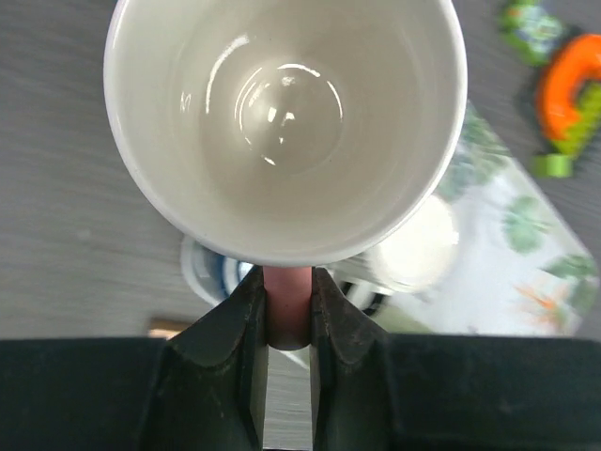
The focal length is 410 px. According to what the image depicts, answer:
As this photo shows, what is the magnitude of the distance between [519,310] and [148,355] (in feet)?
1.77

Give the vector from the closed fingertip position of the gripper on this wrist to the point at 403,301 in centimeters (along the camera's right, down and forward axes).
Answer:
(11.2, 6.0, 27.3)

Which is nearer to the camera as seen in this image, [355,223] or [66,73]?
[355,223]

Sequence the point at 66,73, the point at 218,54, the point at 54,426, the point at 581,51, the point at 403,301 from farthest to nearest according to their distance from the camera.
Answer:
1. the point at 581,51
2. the point at 403,301
3. the point at 66,73
4. the point at 218,54
5. the point at 54,426

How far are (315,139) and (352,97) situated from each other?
0.02 metres

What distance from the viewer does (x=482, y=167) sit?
1.468 ft

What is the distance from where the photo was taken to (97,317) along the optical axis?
1.064ft

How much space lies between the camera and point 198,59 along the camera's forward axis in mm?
115

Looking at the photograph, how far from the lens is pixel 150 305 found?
33.8 centimetres

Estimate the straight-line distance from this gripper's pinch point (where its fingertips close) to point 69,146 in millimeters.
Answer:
247

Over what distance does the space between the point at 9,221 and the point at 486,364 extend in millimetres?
352

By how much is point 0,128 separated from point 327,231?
29.9cm

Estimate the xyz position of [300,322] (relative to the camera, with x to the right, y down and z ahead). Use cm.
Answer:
(0.0, 2.9, 12.0)

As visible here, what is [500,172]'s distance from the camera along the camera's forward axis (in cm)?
45.7

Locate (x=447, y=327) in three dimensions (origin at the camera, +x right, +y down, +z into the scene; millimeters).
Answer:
(162, 112, 448)

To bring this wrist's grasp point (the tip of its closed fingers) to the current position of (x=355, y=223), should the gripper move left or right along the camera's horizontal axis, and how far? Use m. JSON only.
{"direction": "right", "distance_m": 0.019}

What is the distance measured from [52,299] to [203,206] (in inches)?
10.82

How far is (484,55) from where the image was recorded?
0.44 meters

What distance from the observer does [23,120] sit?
294mm

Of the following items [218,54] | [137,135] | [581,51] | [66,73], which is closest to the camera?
[137,135]

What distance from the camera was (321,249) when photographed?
99mm

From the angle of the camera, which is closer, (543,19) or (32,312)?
(32,312)

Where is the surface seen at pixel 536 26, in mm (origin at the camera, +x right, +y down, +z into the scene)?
(258, -217, 444)

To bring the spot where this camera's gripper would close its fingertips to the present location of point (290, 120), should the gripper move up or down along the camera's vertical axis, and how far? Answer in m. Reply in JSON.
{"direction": "up", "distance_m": 0.056}

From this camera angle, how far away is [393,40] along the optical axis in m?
0.11

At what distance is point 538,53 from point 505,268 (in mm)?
241

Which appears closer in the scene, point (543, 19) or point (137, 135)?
point (137, 135)
